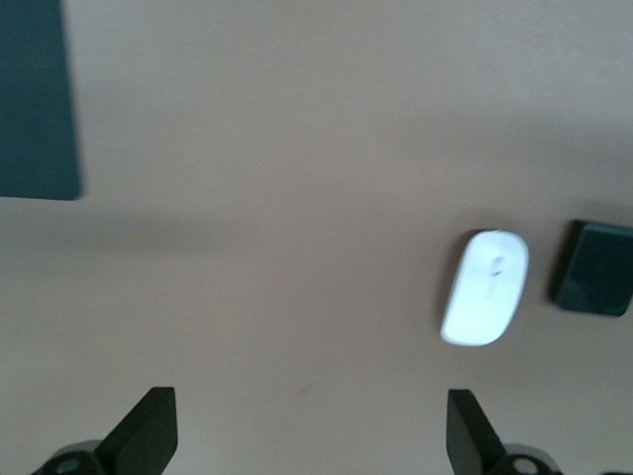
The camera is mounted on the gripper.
Going straight from the surface at (613, 387) to the surface at (189, 454) covers 44.2 centimetres.
Looking through the camera, the surface at (355, 429) is about 47.0 centimetres away.
From the viewpoint of this photo, the surface at (32, 462) is 47.8 centimetres away.
